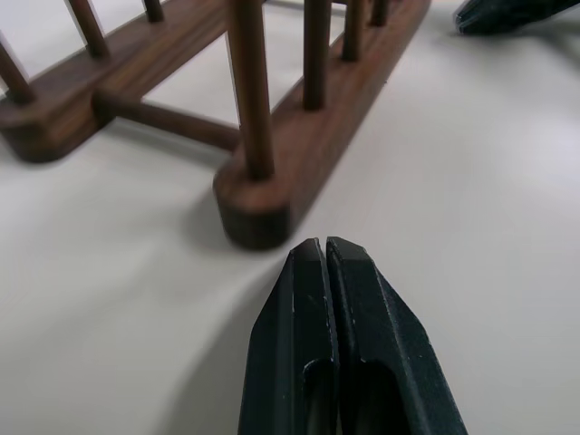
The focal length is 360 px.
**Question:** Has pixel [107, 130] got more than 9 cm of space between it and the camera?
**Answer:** Yep

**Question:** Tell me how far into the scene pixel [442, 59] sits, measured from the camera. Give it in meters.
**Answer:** 0.192

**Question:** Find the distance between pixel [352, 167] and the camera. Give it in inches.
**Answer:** 5.4

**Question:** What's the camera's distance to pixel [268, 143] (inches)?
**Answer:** 3.8

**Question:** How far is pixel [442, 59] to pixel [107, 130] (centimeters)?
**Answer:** 17.4

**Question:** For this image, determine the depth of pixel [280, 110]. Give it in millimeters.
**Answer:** 127

